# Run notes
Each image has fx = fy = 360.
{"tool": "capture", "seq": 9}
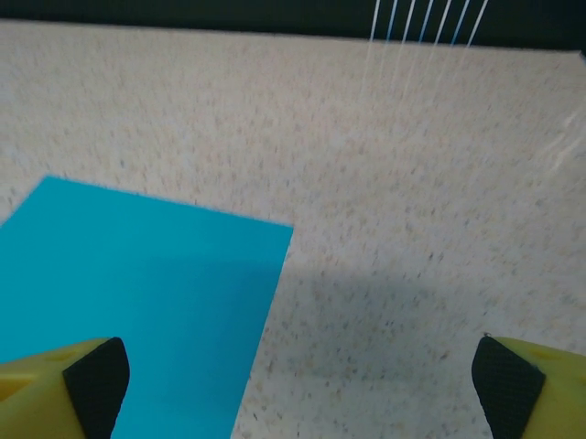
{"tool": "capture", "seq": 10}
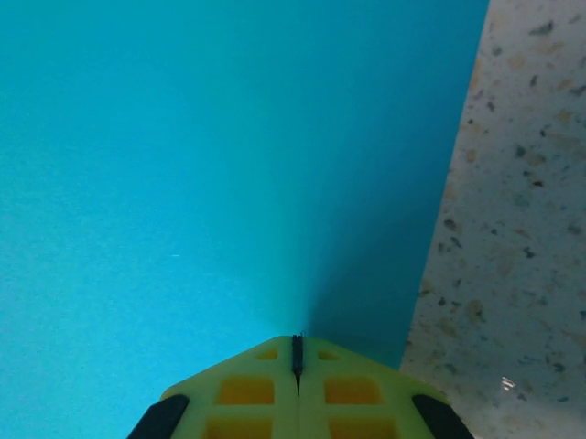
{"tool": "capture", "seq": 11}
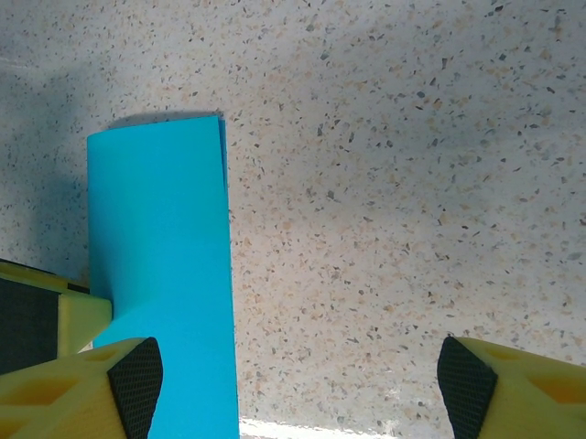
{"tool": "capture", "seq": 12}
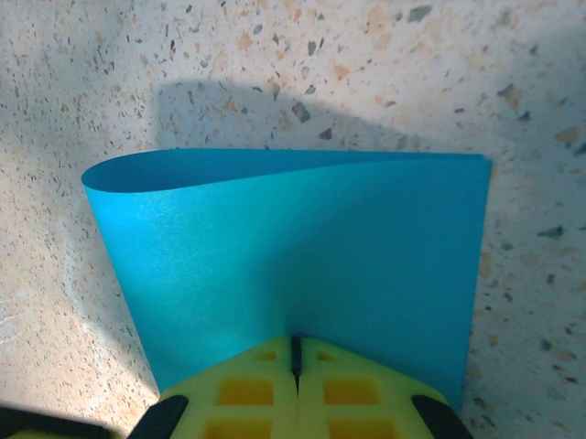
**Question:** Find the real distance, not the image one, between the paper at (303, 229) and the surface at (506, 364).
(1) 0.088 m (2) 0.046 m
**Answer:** (2)

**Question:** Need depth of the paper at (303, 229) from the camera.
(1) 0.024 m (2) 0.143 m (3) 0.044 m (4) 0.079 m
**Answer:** (4)

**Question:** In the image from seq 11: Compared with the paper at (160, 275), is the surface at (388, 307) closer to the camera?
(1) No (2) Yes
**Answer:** (2)

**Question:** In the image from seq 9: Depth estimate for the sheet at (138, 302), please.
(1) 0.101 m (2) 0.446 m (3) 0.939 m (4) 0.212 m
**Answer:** (4)

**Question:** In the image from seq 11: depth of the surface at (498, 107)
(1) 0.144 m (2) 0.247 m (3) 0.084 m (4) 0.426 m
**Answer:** (1)

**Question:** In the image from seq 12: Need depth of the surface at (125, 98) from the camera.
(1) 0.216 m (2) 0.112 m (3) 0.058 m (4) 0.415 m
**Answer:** (2)

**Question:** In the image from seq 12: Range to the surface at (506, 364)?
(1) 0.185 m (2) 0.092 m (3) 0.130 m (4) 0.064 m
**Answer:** (4)

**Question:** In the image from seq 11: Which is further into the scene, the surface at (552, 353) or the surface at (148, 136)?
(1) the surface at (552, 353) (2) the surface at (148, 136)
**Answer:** (2)

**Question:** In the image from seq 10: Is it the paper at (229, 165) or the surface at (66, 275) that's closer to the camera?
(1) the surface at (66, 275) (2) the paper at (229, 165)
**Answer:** (2)

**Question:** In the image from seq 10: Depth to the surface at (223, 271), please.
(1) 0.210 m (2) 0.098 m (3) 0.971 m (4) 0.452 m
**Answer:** (2)

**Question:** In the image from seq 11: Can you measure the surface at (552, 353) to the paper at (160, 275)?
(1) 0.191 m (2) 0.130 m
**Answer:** (1)

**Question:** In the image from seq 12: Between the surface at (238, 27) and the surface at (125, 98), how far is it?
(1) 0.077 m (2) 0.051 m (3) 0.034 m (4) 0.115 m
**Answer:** (2)

